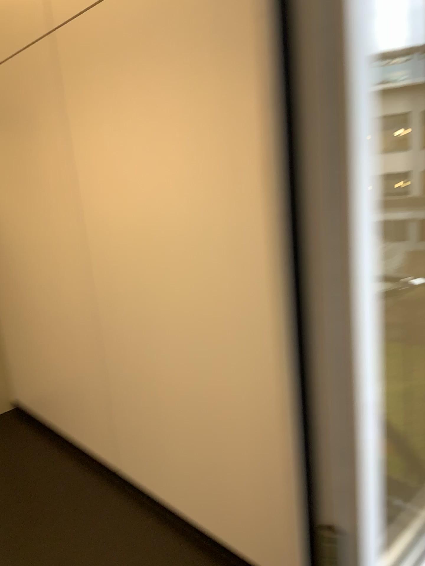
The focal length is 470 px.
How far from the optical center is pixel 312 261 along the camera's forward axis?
436 millimetres

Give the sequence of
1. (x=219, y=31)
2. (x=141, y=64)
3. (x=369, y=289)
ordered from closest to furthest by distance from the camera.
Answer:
(x=369, y=289) < (x=219, y=31) < (x=141, y=64)

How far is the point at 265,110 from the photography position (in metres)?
1.13

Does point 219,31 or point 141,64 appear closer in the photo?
point 219,31

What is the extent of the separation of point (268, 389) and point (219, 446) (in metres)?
0.41

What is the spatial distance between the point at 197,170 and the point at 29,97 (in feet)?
4.06

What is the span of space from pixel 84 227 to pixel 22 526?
1388 millimetres

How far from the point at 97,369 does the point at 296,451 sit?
1.27m

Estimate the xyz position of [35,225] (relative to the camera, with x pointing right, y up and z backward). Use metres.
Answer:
(-0.95, 0.28, -2.55)

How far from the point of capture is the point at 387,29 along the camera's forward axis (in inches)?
38.5

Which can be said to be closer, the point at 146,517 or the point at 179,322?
the point at 179,322

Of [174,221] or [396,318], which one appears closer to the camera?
[396,318]

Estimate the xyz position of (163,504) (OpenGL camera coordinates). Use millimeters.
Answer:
(-217, -1037, -2150)

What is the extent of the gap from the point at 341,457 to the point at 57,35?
207 cm

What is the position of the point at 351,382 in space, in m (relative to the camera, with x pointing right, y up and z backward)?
(0.13, -0.10, -0.44)

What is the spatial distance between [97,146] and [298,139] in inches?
64.8

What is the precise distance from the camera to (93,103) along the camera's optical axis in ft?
6.20

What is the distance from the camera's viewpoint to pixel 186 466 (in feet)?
6.45

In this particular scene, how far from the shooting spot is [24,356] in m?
3.13

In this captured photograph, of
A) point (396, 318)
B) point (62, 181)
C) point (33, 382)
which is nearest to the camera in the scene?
point (396, 318)

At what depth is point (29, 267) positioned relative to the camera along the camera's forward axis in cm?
275

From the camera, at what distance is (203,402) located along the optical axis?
1.78 meters

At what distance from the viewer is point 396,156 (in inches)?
40.5
